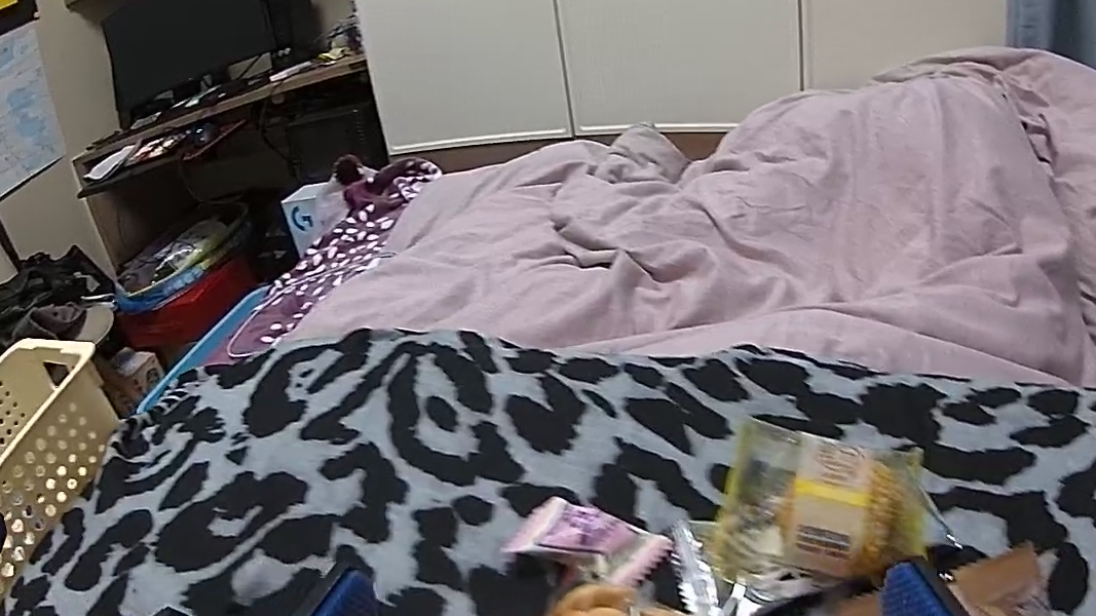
If a scanner read the photo column by column starting from the right, which would it reach first: the small pink packet at pixel (606, 548) or the monitor?
Answer: the small pink packet
In a y-up frame laid over the photo, is the y component of the offset vector from the small pink packet at pixel (606, 548) toward the monitor negative or positive?
Answer: positive
Which way should I push the monitor to get it farther from the small pink packet at pixel (606, 548): left or right, from the camera's view?
Answer: left
Looking from the bottom of the picture upward, is the monitor seen later than the small pink packet at pixel (606, 548)?
Answer: yes
